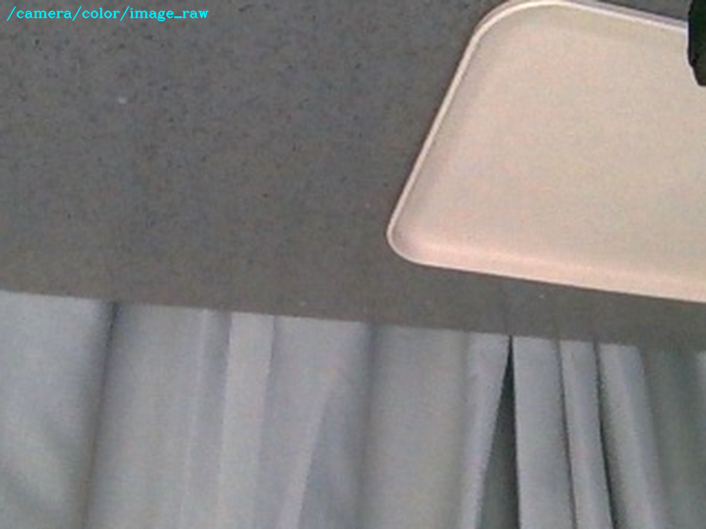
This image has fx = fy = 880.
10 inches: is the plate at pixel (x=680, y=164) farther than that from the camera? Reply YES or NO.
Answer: YES.
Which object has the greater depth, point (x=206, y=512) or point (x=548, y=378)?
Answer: Point (x=548, y=378).
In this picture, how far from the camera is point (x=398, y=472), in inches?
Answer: 24.8 inches.
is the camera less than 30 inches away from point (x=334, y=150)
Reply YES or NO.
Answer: YES.
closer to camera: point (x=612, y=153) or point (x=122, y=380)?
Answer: Point (x=612, y=153).
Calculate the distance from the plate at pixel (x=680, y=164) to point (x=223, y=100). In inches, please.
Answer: 10.4 inches.
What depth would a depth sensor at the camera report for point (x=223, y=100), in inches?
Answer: 18.4 inches.
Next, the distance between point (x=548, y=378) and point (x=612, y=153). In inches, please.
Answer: 9.1 inches.
